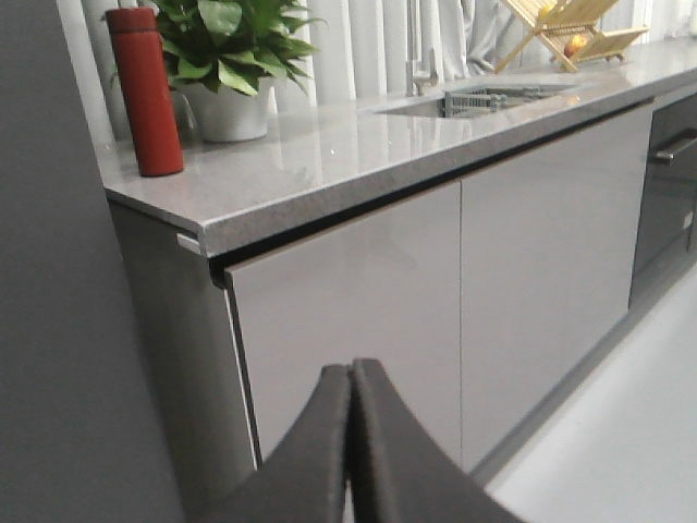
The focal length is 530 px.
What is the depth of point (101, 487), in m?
0.695
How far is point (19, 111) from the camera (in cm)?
52.9
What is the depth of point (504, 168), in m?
1.039
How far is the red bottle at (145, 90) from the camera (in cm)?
72.6
